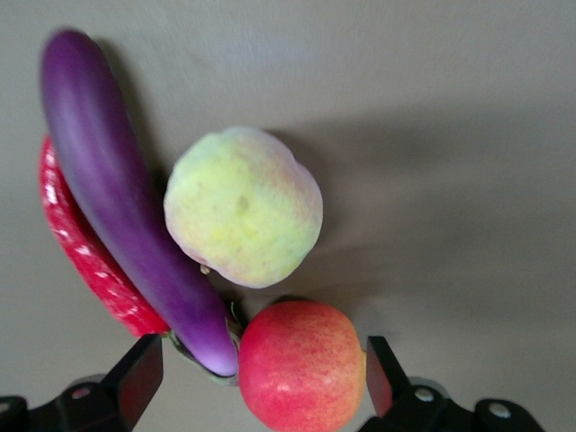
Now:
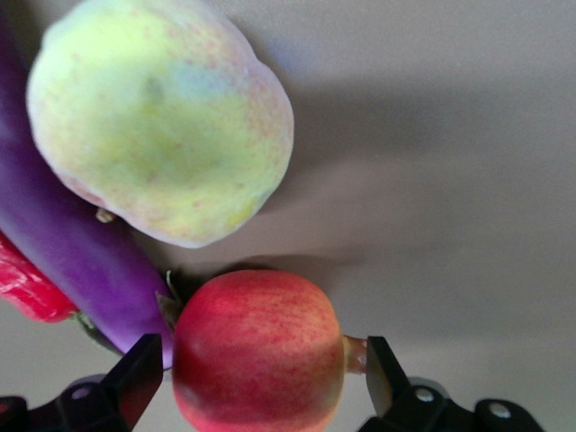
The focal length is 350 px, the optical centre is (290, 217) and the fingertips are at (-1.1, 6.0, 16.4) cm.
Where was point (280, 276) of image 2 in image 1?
[315, 305]
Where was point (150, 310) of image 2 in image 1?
[221, 332]
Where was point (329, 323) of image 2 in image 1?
[351, 340]
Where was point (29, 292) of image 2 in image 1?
[138, 317]
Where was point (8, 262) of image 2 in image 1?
[126, 297]
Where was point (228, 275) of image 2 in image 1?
[277, 305]
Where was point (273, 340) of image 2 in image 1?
[311, 351]
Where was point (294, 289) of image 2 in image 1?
[325, 315]
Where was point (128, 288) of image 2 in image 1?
[207, 316]
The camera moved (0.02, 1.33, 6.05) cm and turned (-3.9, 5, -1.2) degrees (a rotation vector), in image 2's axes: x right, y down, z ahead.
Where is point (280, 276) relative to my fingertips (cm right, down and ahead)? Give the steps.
Match in image 1: (315, 305)
Lens distortion: small
With the camera's turn undone = (315, 305) rotated by (3.9, -5, 1.2) degrees = (283, 280)
Shift in y = 280 - 276 = 4 px, too small to triangulate
Estimated depth ≈ 15.7 cm
Right of the camera = (x - centre x) * depth / focal length = (280 - 290) * 15.7 / 350 = -0.4 cm
Down from the camera = (y - centre y) * depth / focal length = (276 - 217) * 15.7 / 350 = 2.6 cm
Offset = (right, down, depth) - fingertips = (-0.4, 2.6, 15.7) - (-1.1, 6.0, 16.4) = (0.7, -3.4, -0.7) cm
If I closed now, would that point be between the fingertips? no
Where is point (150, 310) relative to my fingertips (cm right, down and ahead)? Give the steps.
Match in image 1: (221, 332)
Lens distortion: small
With the camera's turn undone = (221, 332) rotated by (3.9, -5, 1.2) degrees = (188, 307)
Shift in x = 188 - 150 = 38 px
Pixels from centre = 188 - 290 = -102 px
Depth = (focal length * move right - pixels from centre * move ahead) / shift = (350 * 0.02 - (-102) * 6.05) / 38 = (7 - (-617.1)) / 38 = 624.1 / 38 = 16.4 cm
Right of the camera = (x - centre x) * depth / focal length = (150 - 290) * 16.4 / 350 = -6.6 cm
Down from the camera = (y - centre y) * depth / focal length = (310 - 217) * 16.4 / 350 = 4.4 cm
Offset = (right, down, depth) - fingertips = (-6.6, 4.4, 16.4) - (-1.1, 6.0, 16.4) = (-5.5, -1.6, 0.0) cm
If I closed now, would that point be between the fingertips? no
